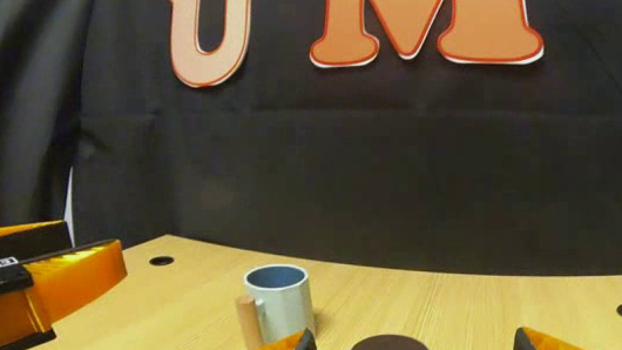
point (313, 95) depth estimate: 60 cm
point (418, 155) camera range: 53 cm
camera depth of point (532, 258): 47 cm
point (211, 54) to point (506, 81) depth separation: 27 cm
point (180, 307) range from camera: 50 cm
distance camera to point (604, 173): 39 cm
